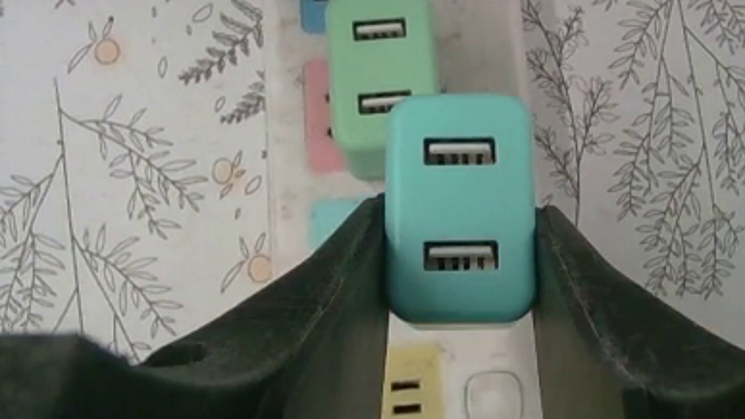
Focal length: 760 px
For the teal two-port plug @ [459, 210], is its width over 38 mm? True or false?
false

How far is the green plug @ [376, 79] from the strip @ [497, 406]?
About 98 mm, straight-line.

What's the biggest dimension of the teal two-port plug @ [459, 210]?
It comes to about 39 mm.

